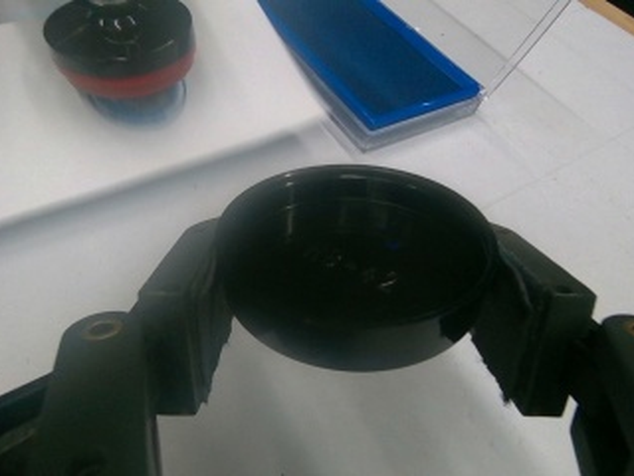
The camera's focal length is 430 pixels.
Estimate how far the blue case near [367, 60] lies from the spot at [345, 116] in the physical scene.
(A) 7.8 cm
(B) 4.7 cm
(B) 4.7 cm
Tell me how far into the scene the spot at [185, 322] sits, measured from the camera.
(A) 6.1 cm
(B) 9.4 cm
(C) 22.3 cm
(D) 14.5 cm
(A) 6.1 cm
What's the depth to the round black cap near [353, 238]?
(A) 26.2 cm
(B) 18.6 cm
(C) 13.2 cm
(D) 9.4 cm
(D) 9.4 cm
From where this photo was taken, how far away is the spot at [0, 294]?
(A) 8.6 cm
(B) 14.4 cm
(B) 14.4 cm
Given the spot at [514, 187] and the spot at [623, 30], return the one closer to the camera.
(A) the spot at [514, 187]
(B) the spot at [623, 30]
(A) the spot at [514, 187]
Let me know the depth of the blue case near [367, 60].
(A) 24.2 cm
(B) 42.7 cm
(A) 24.2 cm
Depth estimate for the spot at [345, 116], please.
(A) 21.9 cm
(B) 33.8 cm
(A) 21.9 cm
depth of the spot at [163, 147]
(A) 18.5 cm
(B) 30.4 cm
(A) 18.5 cm
